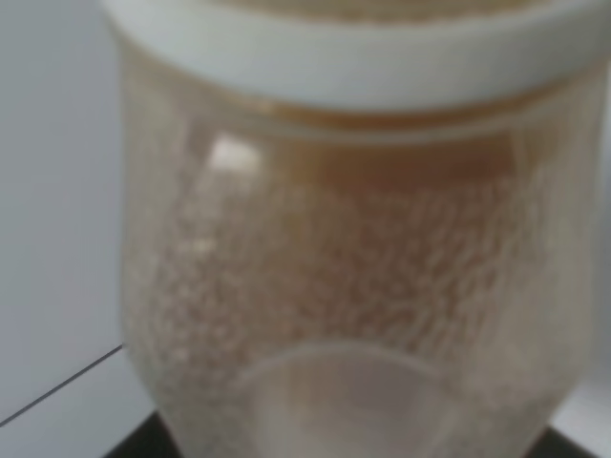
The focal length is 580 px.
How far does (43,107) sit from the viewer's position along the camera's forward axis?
30.4 cm

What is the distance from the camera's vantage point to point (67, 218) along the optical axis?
1.031ft

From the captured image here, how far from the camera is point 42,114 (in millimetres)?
304

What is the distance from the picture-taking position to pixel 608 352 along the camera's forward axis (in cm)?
18.3

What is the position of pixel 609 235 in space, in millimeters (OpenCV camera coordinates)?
(81, 3, 155)

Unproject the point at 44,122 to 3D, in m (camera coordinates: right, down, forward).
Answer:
(-0.135, -0.053, 0.304)

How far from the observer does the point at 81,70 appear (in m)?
0.303

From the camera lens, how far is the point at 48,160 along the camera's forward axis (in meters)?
0.307

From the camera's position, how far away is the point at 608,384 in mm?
190

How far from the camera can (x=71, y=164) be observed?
30.9cm

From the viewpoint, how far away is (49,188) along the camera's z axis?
310mm
